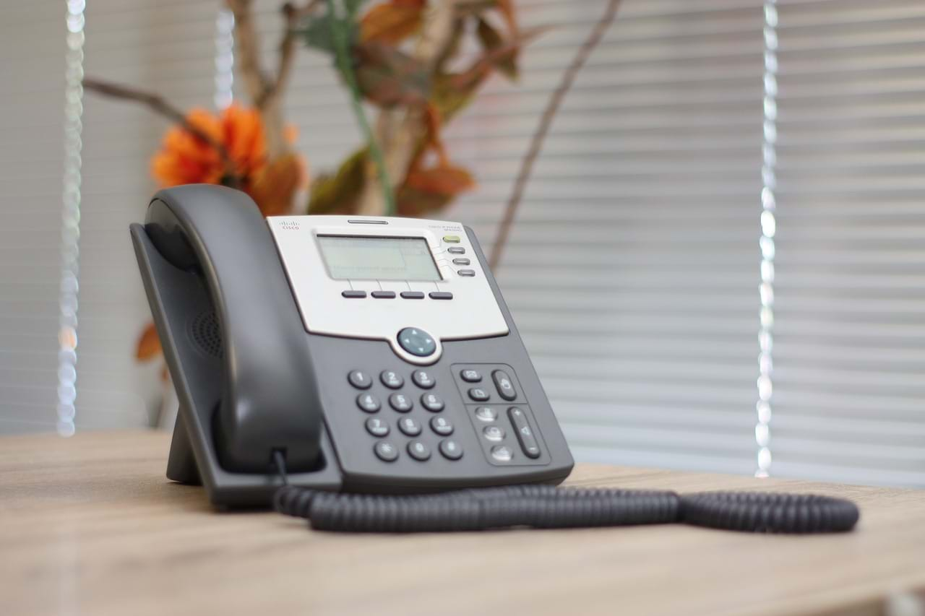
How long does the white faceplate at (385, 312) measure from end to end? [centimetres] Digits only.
12.6

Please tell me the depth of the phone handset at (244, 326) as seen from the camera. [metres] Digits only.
0.765

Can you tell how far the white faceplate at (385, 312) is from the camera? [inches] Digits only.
32.9

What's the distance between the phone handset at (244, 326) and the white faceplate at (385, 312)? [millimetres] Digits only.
96

